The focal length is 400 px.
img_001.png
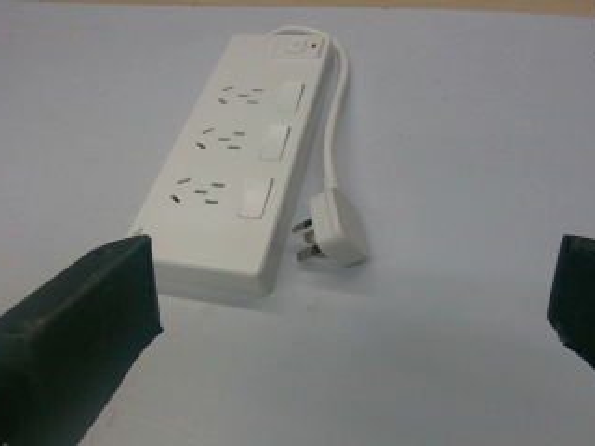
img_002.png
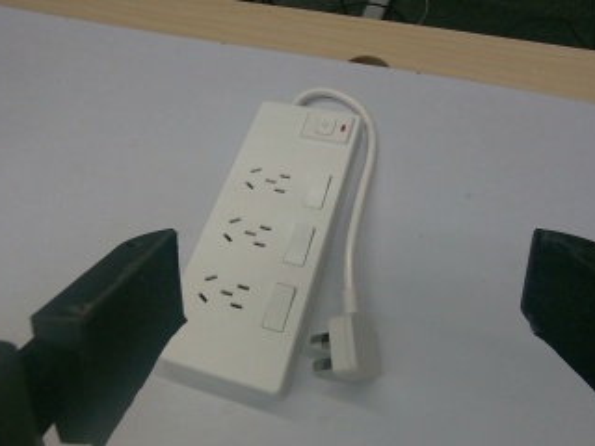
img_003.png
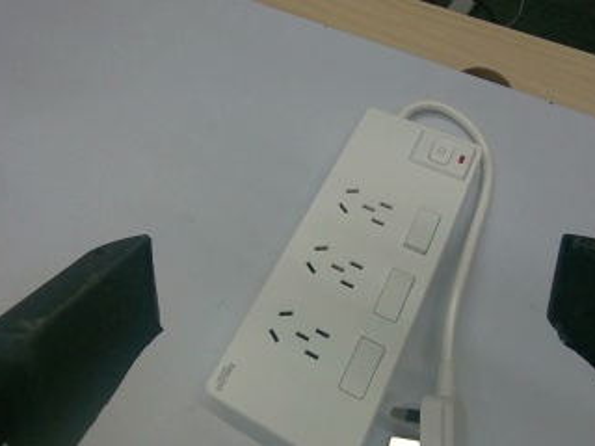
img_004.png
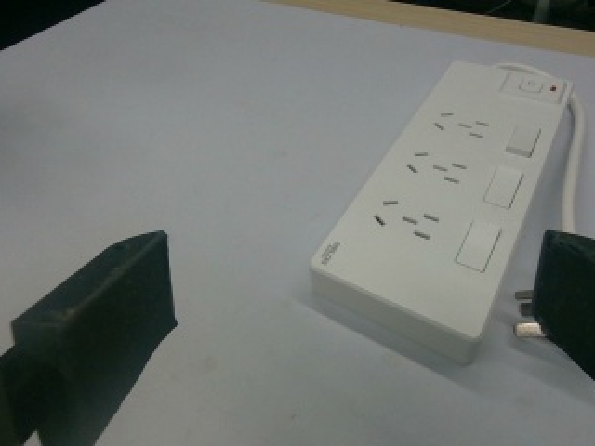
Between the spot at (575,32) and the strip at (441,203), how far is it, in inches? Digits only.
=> 13.0
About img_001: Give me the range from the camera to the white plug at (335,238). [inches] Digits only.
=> 8.0
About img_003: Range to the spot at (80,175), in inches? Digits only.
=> 12.2
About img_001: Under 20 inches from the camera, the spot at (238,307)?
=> Yep.
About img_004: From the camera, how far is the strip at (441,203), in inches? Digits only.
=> 8.4
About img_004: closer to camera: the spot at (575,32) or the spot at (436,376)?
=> spot at (436,376)
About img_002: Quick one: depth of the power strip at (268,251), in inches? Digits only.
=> 10.6
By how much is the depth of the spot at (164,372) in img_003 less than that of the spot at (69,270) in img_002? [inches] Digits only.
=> 2.7
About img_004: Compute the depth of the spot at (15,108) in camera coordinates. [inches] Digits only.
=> 15.3
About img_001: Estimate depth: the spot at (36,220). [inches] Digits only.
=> 11.2
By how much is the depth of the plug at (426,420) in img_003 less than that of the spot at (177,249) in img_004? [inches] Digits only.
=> 2.3
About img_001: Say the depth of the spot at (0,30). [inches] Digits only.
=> 17.8
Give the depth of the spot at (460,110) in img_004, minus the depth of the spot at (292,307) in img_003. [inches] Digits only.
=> 1.4
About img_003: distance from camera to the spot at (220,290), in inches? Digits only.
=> 10.3
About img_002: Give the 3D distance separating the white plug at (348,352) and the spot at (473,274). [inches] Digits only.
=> 4.4
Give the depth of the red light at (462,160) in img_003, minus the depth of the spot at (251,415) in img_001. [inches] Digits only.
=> 2.5
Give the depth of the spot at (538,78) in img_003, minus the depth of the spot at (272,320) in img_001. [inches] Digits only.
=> 4.9
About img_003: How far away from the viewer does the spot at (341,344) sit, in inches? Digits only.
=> 8.5
